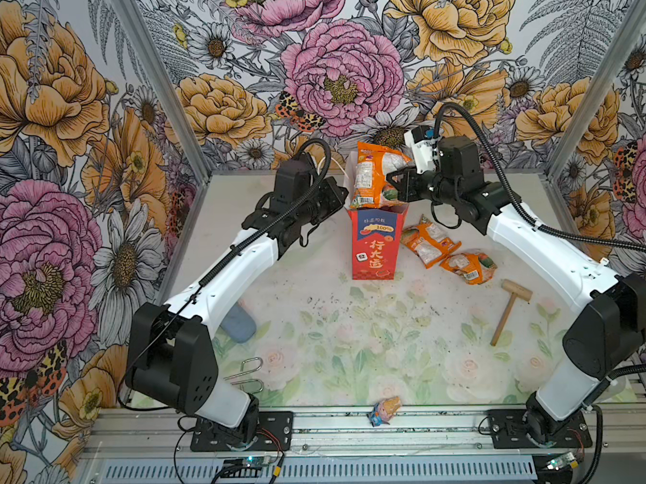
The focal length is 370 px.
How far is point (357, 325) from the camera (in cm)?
90.2
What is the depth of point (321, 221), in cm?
77.1
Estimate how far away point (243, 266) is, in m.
0.527
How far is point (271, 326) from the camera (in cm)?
90.4
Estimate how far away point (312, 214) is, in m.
0.706
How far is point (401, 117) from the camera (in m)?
1.115
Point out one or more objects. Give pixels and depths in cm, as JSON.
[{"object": "blue grey oval sponge", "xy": [242, 327], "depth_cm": 87.9}, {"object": "wooden mallet", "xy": [517, 290], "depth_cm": 94.2}]
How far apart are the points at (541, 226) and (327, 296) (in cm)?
58.7
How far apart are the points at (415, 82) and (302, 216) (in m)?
0.565
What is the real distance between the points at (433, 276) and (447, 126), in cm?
46.9
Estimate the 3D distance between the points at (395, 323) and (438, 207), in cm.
34.9
